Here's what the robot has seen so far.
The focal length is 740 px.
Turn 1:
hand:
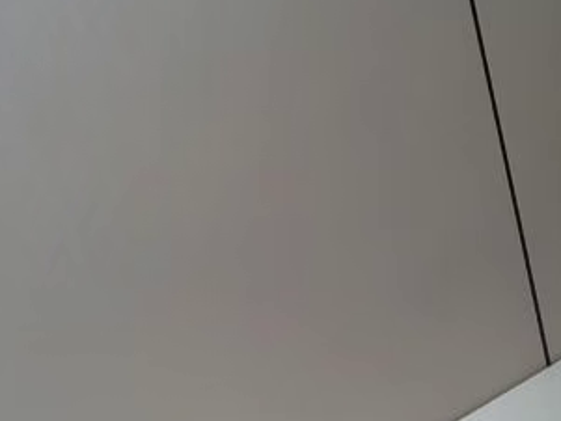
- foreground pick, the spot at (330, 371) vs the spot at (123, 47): spot at (123, 47)
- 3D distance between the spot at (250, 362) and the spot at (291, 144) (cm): 15
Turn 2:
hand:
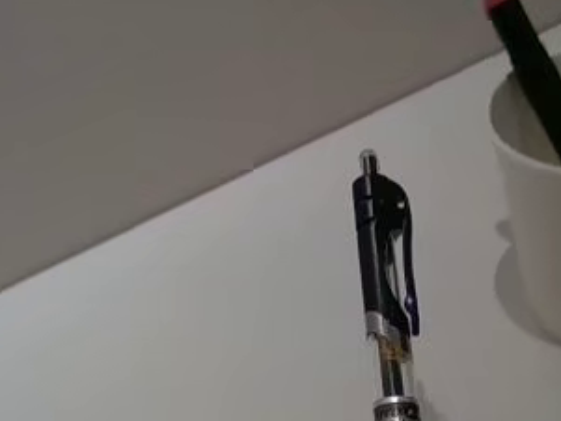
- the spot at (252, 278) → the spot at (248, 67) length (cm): 14
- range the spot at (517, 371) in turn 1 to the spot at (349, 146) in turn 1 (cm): 24
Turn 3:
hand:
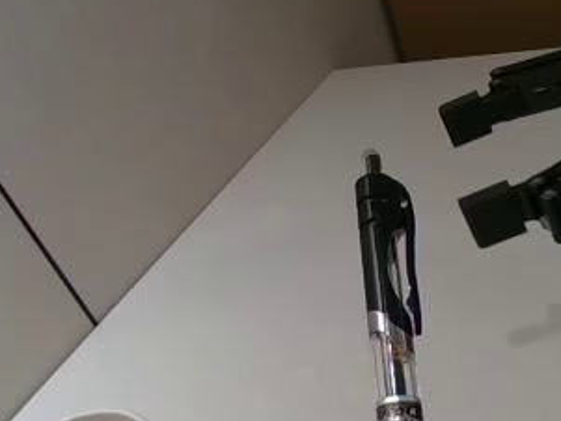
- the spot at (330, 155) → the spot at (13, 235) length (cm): 28
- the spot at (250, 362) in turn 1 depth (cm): 49
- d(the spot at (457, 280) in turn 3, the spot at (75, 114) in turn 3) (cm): 30
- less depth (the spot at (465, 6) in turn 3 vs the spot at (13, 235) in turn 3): spot at (13, 235) in turn 3
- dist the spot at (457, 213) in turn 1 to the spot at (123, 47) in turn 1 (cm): 26
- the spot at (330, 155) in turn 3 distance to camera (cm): 67
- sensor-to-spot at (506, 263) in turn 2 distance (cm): 33
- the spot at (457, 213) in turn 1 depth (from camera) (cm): 53
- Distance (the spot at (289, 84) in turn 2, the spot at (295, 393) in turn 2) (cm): 22
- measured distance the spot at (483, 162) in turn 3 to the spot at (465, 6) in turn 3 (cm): 30
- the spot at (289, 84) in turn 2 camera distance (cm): 46
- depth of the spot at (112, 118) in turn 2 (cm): 43
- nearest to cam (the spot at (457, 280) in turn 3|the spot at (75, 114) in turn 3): spot at (457, 280) in turn 3
